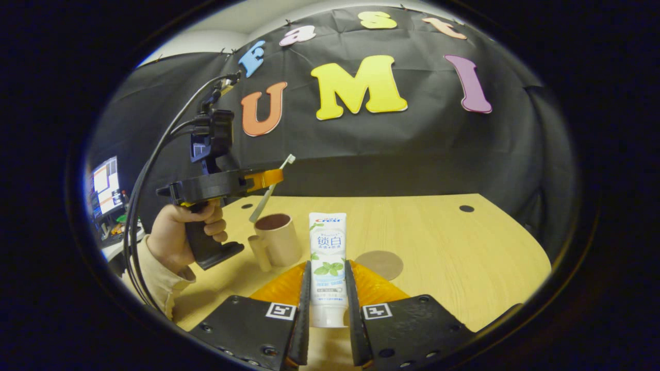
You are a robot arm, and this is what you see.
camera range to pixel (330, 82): 56 cm
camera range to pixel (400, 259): 26 cm
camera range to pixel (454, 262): 21 cm
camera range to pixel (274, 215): 32 cm
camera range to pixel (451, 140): 43 cm
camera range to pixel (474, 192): 47 cm
